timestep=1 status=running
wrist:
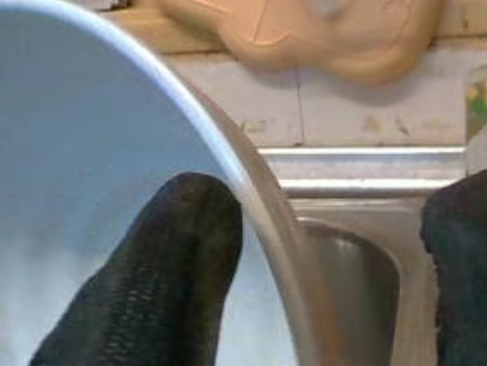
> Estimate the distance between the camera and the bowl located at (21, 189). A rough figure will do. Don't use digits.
Twenty-one centimetres.
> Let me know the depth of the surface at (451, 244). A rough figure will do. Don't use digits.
Nine centimetres.
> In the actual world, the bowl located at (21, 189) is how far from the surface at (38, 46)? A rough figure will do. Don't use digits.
Six centimetres.
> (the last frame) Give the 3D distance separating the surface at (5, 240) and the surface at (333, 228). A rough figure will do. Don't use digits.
Thirty-three centimetres.
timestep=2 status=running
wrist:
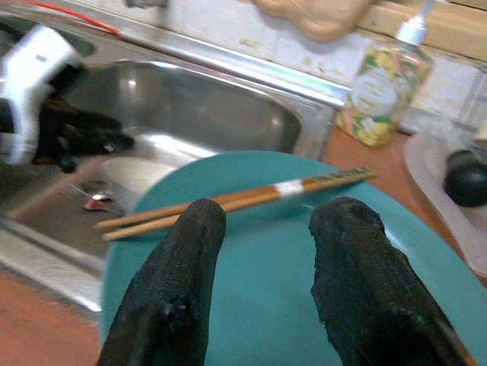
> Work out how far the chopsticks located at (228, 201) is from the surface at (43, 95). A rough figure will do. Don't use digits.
Eighteen centimetres.
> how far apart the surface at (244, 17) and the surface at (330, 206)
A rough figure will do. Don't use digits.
Fifty-three centimetres.
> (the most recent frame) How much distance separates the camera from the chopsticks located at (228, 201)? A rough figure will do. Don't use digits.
Nineteen centimetres.
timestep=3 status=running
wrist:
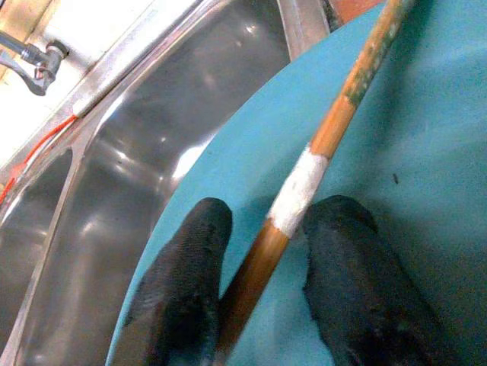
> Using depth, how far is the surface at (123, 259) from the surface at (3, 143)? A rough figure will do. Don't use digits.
Forty-eight centimetres.
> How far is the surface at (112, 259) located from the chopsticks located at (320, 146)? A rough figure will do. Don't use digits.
Forty centimetres.
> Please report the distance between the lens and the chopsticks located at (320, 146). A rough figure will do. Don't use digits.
Nine centimetres.
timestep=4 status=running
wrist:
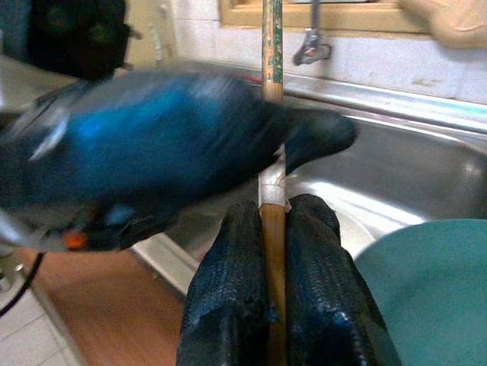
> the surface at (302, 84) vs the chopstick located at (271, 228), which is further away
The surface at (302, 84).
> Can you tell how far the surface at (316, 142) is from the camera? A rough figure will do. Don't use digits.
Nine centimetres.
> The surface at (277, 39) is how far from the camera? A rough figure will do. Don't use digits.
Ten centimetres.
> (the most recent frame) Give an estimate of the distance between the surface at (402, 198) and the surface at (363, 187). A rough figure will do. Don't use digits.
Six centimetres.
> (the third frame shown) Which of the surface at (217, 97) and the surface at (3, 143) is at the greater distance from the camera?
The surface at (3, 143).
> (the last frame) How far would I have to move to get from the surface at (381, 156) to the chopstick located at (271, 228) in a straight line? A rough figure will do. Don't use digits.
Forty-five centimetres.
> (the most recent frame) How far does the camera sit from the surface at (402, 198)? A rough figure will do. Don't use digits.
Forty-eight centimetres.
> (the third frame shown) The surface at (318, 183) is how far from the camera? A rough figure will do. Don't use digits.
Nine centimetres.
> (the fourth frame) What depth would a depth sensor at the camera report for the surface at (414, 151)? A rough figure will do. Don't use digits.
Forty-four centimetres.
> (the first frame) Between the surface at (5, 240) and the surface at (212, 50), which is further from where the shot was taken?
The surface at (212, 50).
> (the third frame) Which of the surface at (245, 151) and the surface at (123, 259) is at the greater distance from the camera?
The surface at (123, 259).
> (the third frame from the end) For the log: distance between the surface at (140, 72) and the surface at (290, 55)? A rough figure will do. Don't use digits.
Twenty-six centimetres.
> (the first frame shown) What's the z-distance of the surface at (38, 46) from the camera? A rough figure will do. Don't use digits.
Seventeen centimetres.
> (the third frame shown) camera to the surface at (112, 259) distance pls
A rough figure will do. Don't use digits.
Forty-two centimetres.
